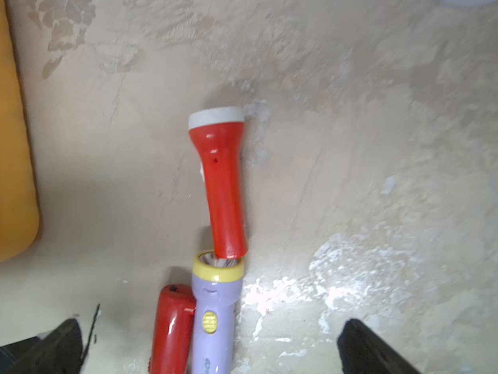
**Question:** To reach the red flashlight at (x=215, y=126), does the gripper need to move down or up in the image?
**Answer:** up

**Question:** Determine whether a 200 millimeters forward translation of the gripper moves the fingertips beyond the point level with the red flashlight. (yes/no)
**Answer:** yes

